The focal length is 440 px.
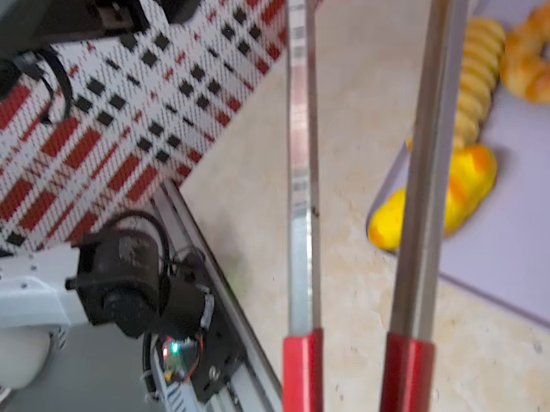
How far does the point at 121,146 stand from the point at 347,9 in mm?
408

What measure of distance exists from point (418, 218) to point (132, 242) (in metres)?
0.428

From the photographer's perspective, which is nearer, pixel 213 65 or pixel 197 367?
pixel 197 367

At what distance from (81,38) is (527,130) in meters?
0.327

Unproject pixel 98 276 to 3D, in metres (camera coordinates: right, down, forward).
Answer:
(-0.157, 0.061, 0.431)

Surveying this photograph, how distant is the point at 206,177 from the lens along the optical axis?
69.6 cm

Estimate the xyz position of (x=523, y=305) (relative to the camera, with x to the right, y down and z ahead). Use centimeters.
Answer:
(17.8, 6.7, 28.4)

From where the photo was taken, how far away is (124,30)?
0.967 feet

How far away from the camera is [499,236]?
0.318 metres

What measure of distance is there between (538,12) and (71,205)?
702mm

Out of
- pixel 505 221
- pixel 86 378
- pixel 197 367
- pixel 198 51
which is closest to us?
pixel 505 221

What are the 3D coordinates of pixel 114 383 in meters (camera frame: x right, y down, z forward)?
(-0.207, 0.223, 0.615)

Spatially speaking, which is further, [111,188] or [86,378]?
[111,188]

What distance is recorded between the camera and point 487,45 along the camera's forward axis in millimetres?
371

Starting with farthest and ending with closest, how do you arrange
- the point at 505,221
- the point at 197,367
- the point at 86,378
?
the point at 86,378, the point at 197,367, the point at 505,221

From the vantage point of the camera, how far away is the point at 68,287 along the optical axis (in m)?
0.434

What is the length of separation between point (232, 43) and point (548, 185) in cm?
56.5

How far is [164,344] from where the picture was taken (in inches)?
22.08

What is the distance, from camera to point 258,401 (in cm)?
42.6

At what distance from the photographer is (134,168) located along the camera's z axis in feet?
2.529

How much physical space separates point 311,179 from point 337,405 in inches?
13.25

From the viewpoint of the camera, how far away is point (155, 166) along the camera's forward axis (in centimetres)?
78.3

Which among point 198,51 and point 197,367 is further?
point 198,51
